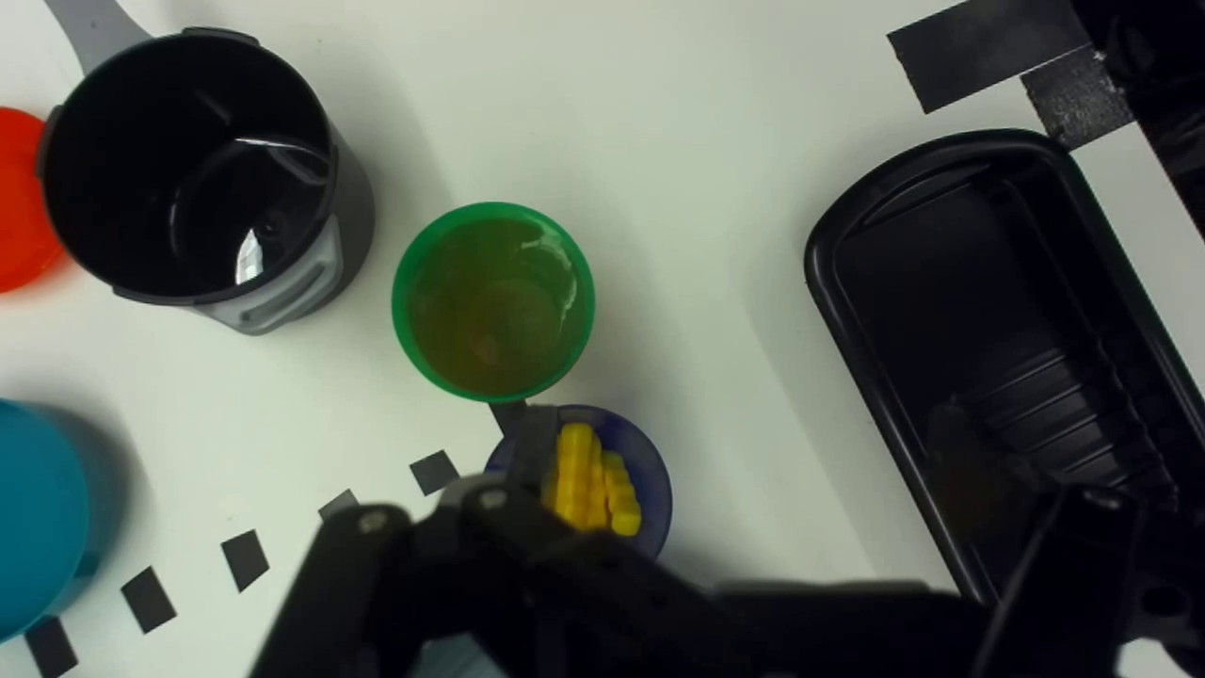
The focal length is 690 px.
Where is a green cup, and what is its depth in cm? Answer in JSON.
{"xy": [491, 283], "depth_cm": 34.4}
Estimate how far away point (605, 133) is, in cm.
36.6
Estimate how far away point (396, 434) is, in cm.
35.2
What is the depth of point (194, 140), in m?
0.335
